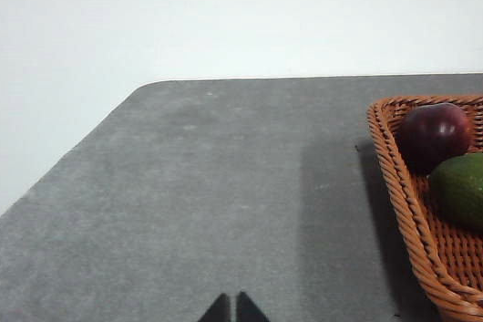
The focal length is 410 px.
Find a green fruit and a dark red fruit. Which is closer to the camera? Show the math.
Green fruit: pixel (473, 186), depth ≈ 28.8 cm
Dark red fruit: pixel (432, 136), depth ≈ 35.5 cm
Comparison: 28.8 < 35.5
Answer: green fruit
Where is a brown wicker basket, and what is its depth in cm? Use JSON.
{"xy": [465, 269], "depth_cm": 27.6}
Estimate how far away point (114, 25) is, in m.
0.70
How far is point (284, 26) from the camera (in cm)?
66.3
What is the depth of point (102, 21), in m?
0.69
